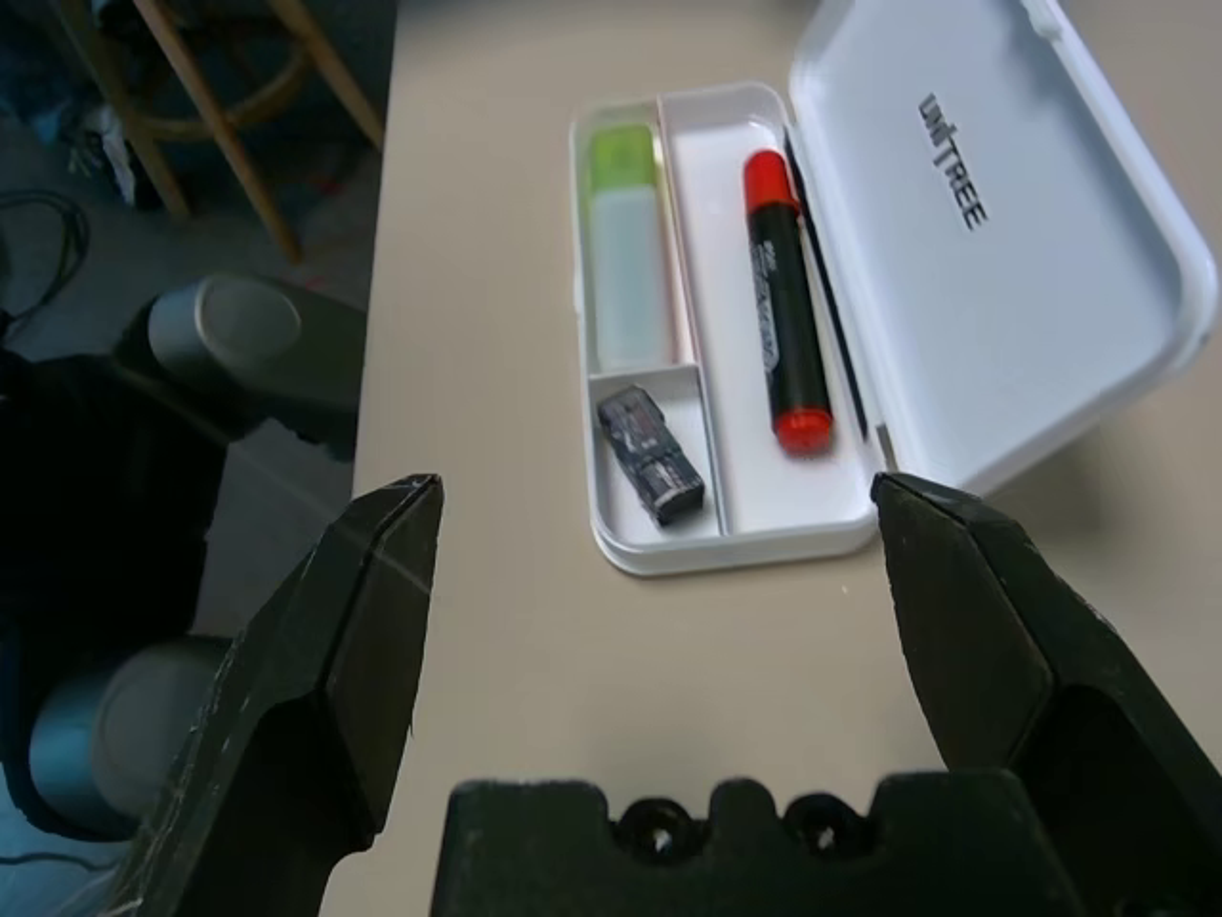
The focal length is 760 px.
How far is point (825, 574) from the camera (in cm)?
21.0
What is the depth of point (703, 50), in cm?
33.0
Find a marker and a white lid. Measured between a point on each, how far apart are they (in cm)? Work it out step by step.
Marker: at (799, 400), depth ≈ 22.1 cm
White lid: at (999, 333), depth ≈ 18.5 cm
Offset in the image plane ≈ 4.3 cm
Depth offset = 22.1 - 18.5 = 3.6 cm
Distance = √(offset in the image plane² + depth offset²) = √(4.3² + 3.6²) = 5.6 cm
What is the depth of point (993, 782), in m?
0.06
